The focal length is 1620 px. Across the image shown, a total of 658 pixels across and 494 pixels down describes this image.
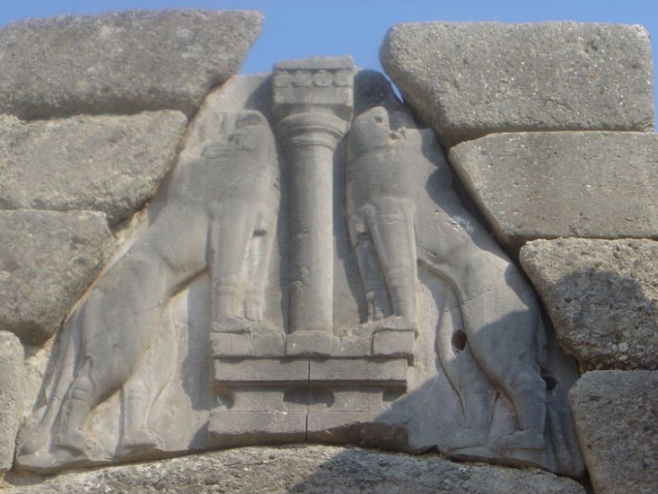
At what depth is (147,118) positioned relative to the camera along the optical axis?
6.21 metres

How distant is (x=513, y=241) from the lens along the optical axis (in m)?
5.86

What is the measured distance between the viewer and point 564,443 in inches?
215

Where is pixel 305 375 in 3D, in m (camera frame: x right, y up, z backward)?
(-0.08, -0.44, -5.56)

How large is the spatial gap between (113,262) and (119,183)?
31 centimetres

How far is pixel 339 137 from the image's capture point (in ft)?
20.2

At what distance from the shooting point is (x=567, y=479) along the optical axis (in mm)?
5391

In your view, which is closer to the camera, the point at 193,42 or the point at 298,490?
the point at 298,490

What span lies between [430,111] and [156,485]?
1.80m

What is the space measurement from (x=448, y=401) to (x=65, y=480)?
133 centimetres

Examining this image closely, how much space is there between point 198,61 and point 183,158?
1.42ft

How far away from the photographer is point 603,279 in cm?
570

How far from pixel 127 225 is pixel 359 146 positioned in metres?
0.91

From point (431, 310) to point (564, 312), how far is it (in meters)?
0.48

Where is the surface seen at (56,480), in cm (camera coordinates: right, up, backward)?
(-92, -79, -548)

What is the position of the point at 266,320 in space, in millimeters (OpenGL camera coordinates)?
(-223, -260, -5766)

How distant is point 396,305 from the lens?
226 inches

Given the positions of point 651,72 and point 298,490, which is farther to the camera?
point 651,72

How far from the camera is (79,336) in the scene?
5.76 metres

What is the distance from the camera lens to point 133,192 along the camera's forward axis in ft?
19.7
